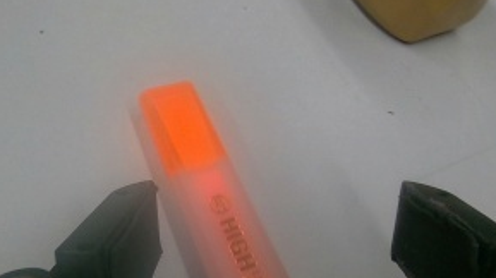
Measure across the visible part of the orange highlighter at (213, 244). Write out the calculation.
Actual size ≈ 3.0 cm
Edge pixels: (183, 257), (261, 226)
Size in pixels = √((261 − 183)² + (257 − 226)²) = 84 px
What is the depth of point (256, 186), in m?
0.15
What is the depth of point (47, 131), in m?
0.15
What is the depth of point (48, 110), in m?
0.15
